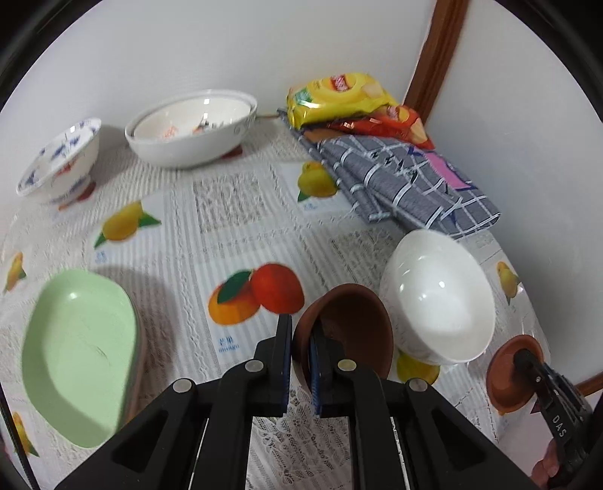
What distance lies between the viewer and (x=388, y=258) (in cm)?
23.9

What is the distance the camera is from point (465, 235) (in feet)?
0.905

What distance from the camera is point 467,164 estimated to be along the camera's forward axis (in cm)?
41.4

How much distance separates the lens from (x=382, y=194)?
226 mm

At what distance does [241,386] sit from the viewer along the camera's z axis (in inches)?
2.54

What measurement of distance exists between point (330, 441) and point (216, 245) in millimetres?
202

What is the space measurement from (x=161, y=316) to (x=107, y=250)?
10.8 centimetres

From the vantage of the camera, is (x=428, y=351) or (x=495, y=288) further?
(x=495, y=288)

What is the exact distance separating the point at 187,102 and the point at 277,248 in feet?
1.038

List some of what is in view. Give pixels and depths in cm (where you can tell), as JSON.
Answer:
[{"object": "blue-patterned bowl", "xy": [60, 157]}, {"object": "large bowl", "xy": [187, 127], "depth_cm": 30.9}, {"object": "checked cloth", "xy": [400, 184], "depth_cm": 21.8}, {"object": "white bowl", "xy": [440, 298], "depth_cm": 21.1}]

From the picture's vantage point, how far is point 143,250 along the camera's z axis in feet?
0.656

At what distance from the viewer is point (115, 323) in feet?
0.468

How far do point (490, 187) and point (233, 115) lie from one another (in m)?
0.553

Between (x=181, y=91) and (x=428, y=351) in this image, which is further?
(x=181, y=91)

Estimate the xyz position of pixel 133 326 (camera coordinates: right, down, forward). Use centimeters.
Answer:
(-11.4, 4.5, 12.6)

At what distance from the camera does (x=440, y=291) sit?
20.6 centimetres

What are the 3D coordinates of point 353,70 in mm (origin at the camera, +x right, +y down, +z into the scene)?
(120, -416, 365)

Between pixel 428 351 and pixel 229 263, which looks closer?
pixel 428 351
